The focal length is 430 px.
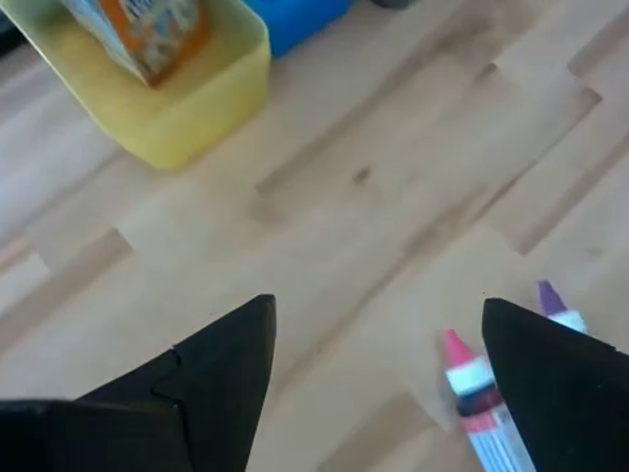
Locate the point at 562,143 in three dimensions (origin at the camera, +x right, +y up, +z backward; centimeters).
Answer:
(19.9, 7.4, -32.7)

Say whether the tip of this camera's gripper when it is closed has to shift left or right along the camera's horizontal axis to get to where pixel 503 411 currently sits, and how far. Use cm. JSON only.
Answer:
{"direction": "right", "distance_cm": 9.5}

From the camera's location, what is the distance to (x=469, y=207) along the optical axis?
314 mm

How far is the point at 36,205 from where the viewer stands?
328mm

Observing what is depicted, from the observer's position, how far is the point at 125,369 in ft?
0.96

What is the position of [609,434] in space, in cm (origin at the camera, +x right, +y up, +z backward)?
(4.5, -3.0, -6.0)

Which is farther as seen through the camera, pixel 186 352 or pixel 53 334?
pixel 53 334

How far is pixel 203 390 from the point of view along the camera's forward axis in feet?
0.22

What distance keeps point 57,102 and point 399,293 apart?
12.17 inches

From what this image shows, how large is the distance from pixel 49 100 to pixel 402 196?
0.962ft

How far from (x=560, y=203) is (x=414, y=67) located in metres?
0.16

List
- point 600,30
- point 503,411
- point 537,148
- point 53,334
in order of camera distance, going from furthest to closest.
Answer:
point 600,30 → point 537,148 → point 53,334 → point 503,411

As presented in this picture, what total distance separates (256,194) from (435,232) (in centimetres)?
13.7

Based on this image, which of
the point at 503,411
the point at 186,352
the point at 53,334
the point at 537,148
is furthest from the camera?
the point at 537,148

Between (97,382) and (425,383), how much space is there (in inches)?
8.64

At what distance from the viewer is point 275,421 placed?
0.28m

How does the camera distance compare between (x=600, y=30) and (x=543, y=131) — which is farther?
(x=600, y=30)

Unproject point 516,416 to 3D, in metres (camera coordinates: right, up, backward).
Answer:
(0.043, -0.039, -0.087)

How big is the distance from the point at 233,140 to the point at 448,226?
0.18 m

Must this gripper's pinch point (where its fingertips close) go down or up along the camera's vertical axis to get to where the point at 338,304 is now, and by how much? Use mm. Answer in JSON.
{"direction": "down", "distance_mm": 28}

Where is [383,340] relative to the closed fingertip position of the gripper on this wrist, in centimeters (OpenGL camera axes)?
(3.1, -5.2, -18.2)

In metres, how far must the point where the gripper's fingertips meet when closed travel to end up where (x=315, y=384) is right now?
0.19

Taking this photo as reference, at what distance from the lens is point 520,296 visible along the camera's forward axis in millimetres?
294

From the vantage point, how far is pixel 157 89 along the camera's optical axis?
35.2 cm

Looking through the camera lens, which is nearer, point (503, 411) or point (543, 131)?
point (503, 411)

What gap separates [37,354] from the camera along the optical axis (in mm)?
297

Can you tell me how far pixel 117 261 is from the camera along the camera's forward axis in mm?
313
